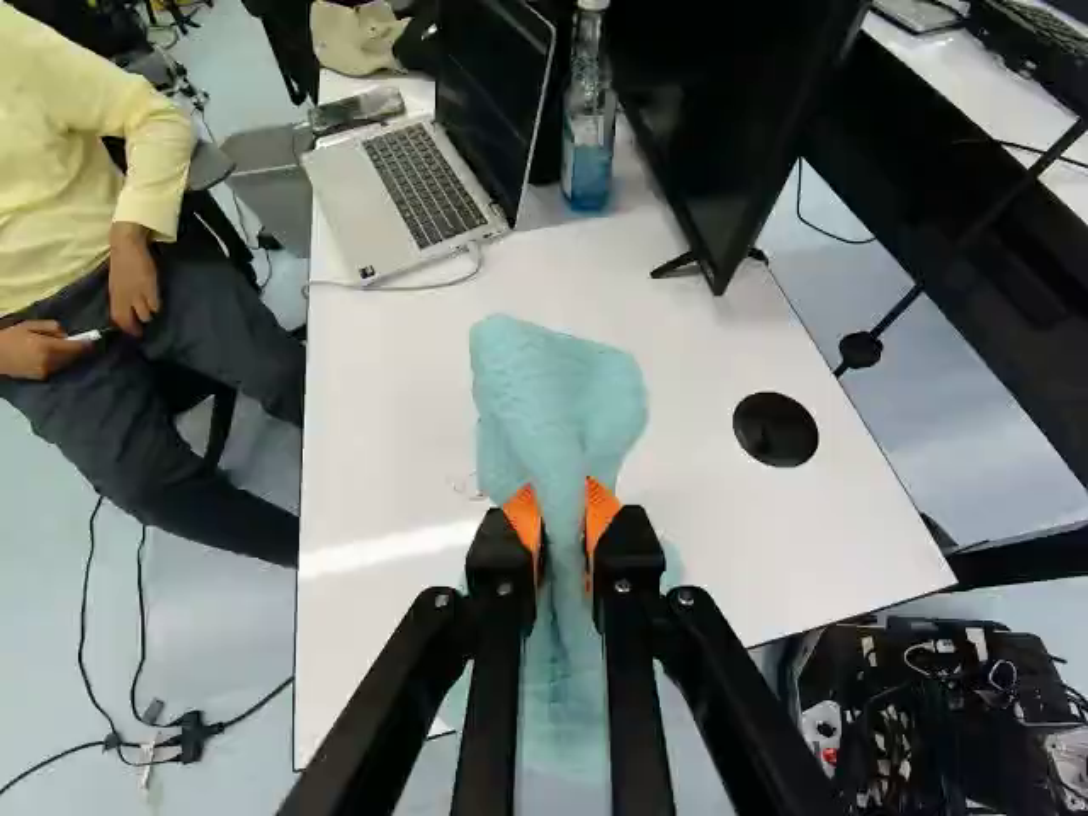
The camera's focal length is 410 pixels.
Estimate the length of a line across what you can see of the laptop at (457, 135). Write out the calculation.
True size ≈ 36.1 cm
Endpoints: (346, 261), (553, 29)
Size in pixels = sqrt((553 - 346)^2 + (261 - 29)^2) = 311 px
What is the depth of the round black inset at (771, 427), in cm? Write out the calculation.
True size ≈ 8.9 cm
Endpoints: (735, 410), (814, 449)
Size in pixels = sqrt((814 - 735)^2 + (449 - 410)^2) = 88 px
Depth = focal length * true size / size in pixels = 410 * 8.9 / 88 = 41.5 cm
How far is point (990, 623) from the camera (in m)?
0.95
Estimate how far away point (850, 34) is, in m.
0.27
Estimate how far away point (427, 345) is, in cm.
48.9
